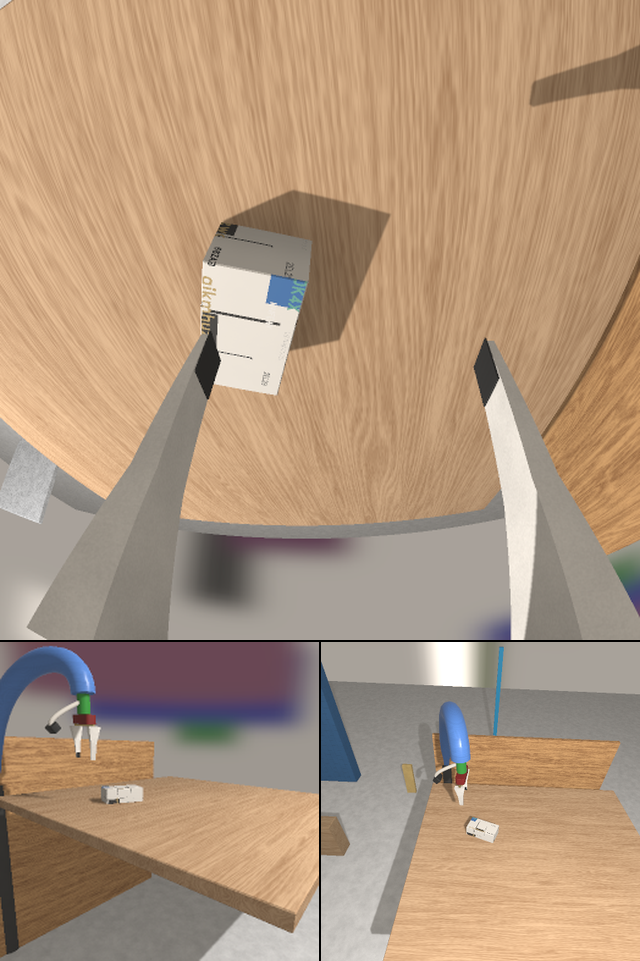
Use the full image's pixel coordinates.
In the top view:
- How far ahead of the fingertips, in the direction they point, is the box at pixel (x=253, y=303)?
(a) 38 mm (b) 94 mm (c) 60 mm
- b
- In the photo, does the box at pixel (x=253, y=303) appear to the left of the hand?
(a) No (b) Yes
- b
